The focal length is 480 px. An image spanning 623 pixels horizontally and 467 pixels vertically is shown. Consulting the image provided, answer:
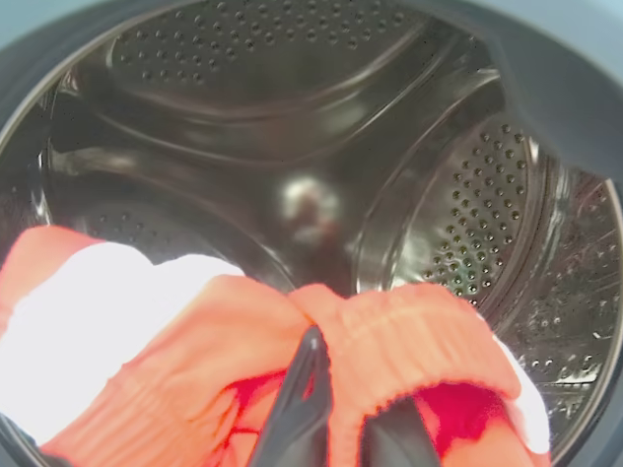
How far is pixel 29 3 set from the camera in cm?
11.5

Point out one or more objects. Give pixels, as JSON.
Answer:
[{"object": "clothes", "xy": [401, 339]}, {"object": "drum", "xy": [303, 112]}]

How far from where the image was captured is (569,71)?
13.6 centimetres

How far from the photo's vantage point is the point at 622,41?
0.107 m

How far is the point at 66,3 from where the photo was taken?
0.116 meters

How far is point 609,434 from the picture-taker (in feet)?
0.605

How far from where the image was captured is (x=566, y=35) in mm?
110

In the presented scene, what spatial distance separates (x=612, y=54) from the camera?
0.109 meters

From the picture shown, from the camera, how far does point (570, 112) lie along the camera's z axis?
14.5 cm
